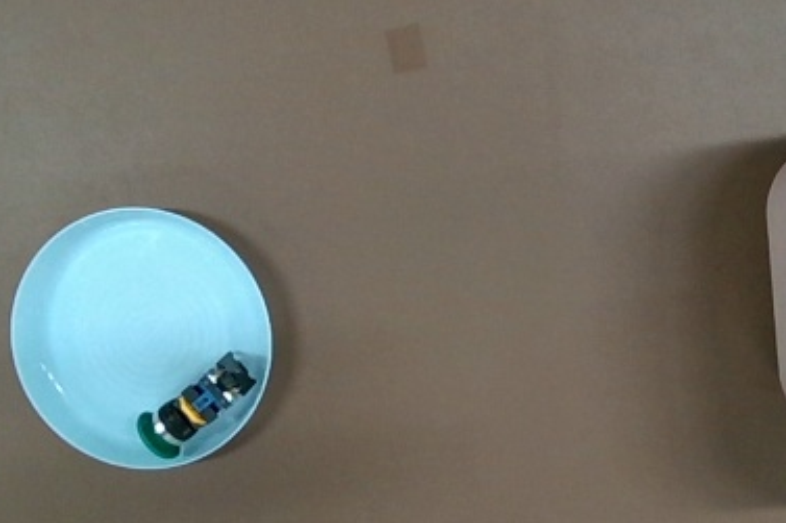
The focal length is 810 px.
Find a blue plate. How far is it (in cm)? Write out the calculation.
Location: (132, 301)
Endpoints: (11, 338), (272, 338)
Apparent size = 272 - 11 = 261 px
Physical size ≈ 18.5 cm
Depth = focal length * physical size / apparent size = 810 * 18.5 / 261 = 57.4 cm
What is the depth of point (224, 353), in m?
0.57
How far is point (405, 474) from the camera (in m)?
0.58
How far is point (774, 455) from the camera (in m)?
0.56
